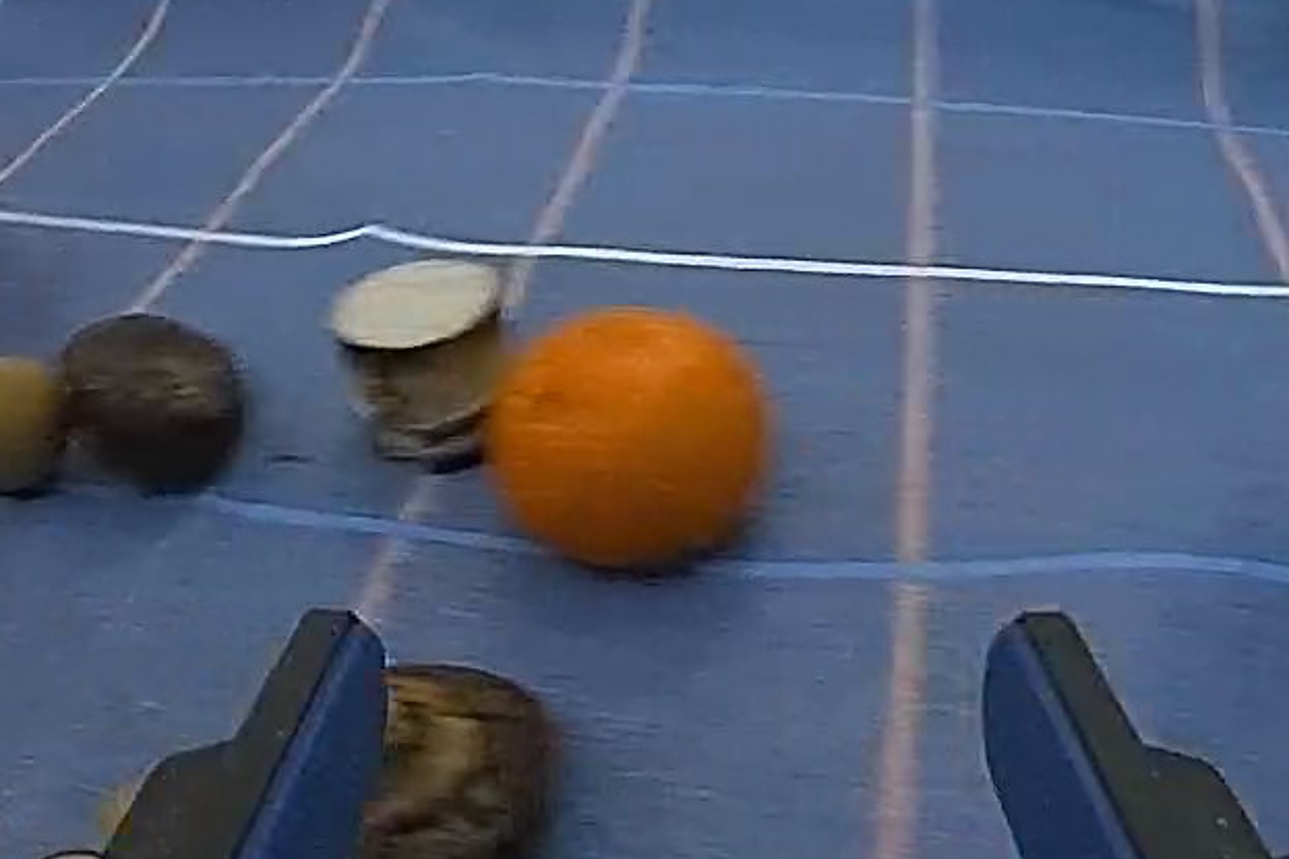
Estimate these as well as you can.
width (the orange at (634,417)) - 4.5 centimeters
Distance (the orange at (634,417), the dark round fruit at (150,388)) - 9.4 centimeters
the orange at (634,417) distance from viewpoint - 19.7 centimeters
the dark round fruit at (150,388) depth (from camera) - 22.1 centimeters
